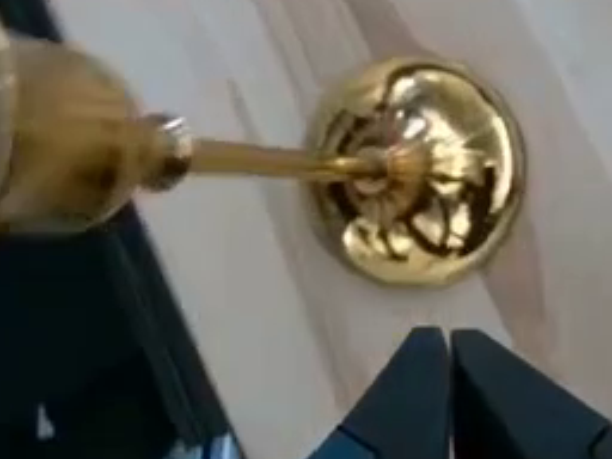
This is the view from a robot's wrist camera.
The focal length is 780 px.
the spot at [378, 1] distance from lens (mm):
229
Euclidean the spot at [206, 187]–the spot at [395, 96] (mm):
76
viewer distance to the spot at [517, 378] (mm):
85
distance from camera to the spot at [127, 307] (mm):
278
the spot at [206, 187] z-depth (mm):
262
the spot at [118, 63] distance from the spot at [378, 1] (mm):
98
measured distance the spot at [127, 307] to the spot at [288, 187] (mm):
75
